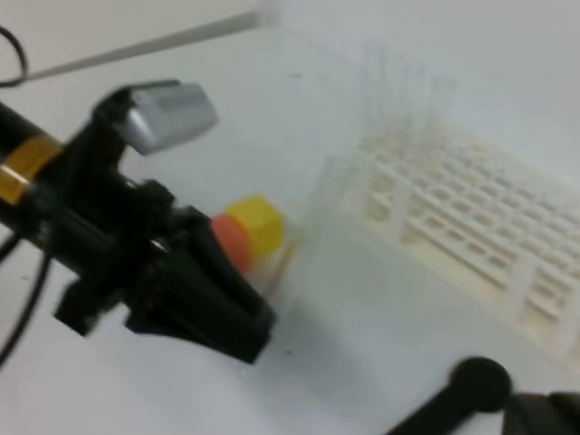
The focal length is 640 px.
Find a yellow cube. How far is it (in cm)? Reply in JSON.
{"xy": [255, 213], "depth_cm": 52.2}
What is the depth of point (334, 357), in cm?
45.5
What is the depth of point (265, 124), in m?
0.709
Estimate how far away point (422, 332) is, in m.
0.477
